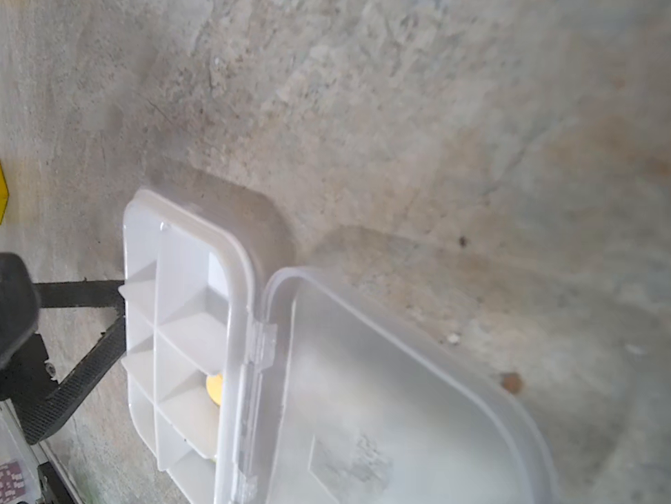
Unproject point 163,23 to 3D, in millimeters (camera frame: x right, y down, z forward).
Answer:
(-56, -67, 146)

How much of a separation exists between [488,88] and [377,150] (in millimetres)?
24

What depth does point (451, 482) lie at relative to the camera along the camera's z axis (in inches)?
3.97

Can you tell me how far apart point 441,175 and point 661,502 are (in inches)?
2.32

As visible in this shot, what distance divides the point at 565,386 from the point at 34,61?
0.892 feet

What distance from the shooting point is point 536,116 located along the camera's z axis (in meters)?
0.08

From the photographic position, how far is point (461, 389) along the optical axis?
0.10 metres

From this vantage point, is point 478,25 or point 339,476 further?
point 339,476

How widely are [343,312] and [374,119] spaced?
0.04m

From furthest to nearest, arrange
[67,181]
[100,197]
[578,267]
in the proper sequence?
[67,181]
[100,197]
[578,267]

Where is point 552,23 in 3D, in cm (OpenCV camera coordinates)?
(3.1, -3.1, 7.9)

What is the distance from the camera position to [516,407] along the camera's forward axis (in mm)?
90

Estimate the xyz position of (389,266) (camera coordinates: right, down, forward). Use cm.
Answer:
(1.0, 0.4, 10.4)

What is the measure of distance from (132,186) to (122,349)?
6.7cm

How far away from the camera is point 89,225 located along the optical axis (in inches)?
8.42

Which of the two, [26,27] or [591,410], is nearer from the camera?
[591,410]

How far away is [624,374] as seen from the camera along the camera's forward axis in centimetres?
7.9

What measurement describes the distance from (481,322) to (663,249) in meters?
0.03

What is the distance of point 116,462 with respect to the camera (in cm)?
24.8

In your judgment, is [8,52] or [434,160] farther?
[8,52]

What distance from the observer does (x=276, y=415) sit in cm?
13.8

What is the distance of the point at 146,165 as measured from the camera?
0.17m

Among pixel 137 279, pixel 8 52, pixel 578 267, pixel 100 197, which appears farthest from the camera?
pixel 8 52
